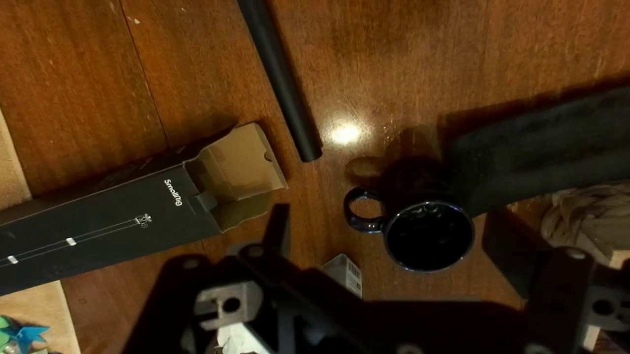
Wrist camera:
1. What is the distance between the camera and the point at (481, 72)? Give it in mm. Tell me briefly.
The depth is 355 millimetres.
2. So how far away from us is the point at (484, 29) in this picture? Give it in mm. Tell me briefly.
The point at (484, 29) sits about 337 millimetres away.
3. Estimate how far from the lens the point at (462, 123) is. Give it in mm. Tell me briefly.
About 381 millimetres.
